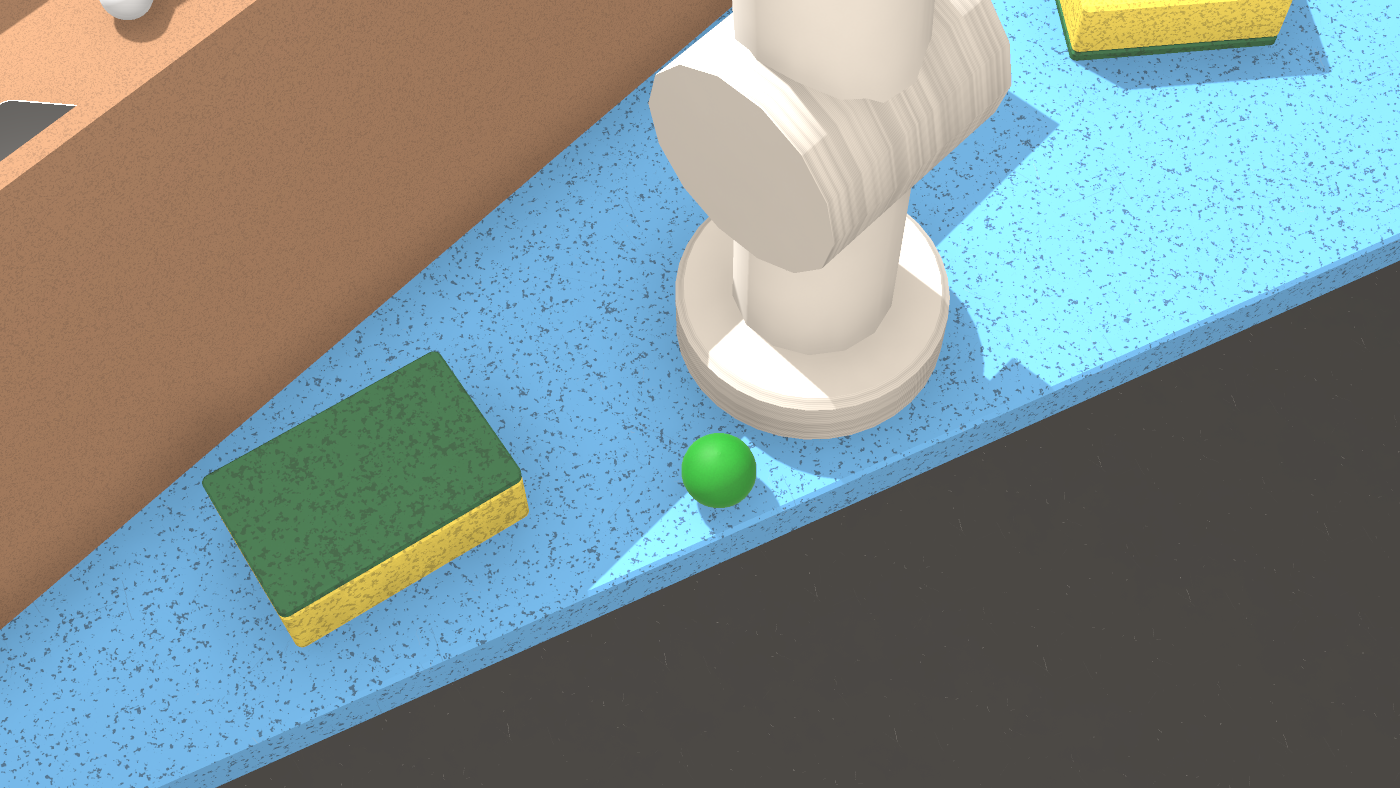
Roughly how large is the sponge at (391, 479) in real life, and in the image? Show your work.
Real span ~ 11.4 cm
Edge pixels: (249, 564), (488, 423)
Apparent span = sqrt((488 - 249)**2 + (564 - 423)**2) = 277 px
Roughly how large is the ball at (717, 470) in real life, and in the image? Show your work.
Real span ~ 3.2 cm
Edge pixels: (681, 470), (756, 470)
Apparent span = 756 - 681 = 75 px
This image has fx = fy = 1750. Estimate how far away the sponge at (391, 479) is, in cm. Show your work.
Distance from the camera = focal length * real span / apparent span = 1750 * 11.4 / 277 = 72.0 cm
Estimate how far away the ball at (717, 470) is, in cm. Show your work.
Distance from the camera = focal length * real span / apparent span = 1750 * 3.2 / 75 = 74.7 cm
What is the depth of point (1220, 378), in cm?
187.0
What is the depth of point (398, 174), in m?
0.770
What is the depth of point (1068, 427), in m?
1.842
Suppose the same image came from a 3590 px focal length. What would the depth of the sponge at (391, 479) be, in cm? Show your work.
Distance from the camera = focal length * real span / apparent span = 3590 * 11.4 / 277 = 147.7 cm
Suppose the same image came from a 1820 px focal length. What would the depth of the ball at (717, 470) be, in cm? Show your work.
Distance from the camera = focal length * real span / apparent span = 1820 * 3.2 / 75 = 77.7 cm
